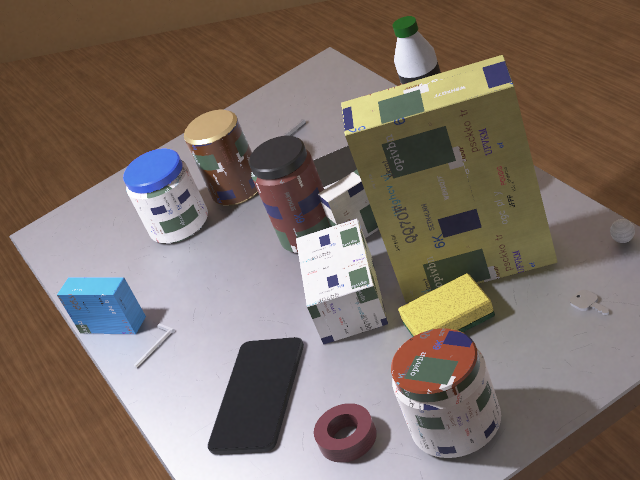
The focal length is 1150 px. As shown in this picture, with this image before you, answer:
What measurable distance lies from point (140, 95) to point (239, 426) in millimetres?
2568

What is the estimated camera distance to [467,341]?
3.520 ft

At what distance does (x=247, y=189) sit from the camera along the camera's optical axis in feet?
4.999

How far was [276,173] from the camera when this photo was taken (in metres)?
1.332

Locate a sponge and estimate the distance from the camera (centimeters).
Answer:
[448, 307], 122.0 centimeters

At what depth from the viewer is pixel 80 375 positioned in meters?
2.669

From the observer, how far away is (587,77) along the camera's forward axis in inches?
116.20

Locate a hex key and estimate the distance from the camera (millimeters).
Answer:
[156, 344], 1356 millimeters

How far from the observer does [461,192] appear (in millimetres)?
1193

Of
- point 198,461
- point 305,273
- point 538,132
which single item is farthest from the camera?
point 538,132

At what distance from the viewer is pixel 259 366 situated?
4.155 feet

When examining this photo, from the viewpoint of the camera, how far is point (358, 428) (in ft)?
3.727

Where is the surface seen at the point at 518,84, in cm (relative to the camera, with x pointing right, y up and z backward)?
(52.1, 40.8, -302.5)

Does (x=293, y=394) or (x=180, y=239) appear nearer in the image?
(x=293, y=394)

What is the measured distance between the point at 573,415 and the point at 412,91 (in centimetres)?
35.7

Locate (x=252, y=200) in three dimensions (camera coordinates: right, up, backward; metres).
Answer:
(-0.090, 0.052, -1.532)

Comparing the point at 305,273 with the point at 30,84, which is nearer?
the point at 305,273

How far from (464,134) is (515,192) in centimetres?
9.3

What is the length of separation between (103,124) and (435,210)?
2515 mm
